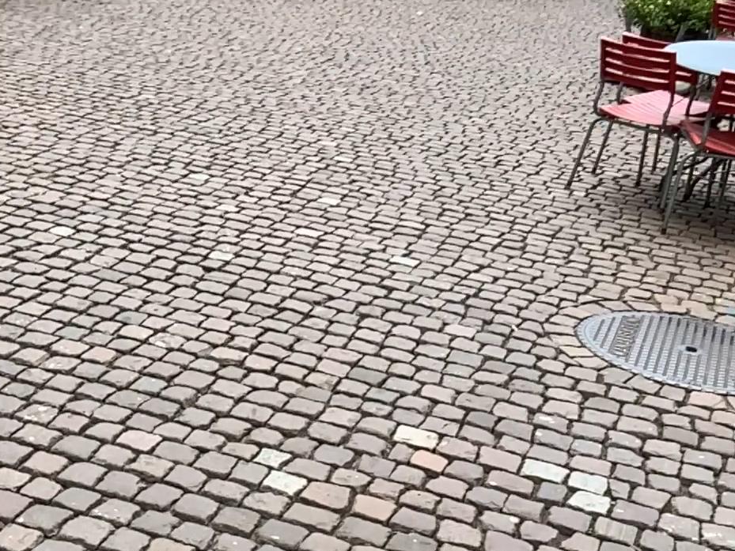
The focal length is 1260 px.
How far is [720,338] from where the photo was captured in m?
4.58

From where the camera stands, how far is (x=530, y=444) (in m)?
3.59

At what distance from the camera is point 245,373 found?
3.76 meters

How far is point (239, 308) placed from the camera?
4.23 m

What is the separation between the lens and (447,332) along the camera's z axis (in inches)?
169

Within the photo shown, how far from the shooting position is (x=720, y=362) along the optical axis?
4384mm

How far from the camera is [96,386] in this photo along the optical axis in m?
3.56

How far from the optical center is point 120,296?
4206 millimetres
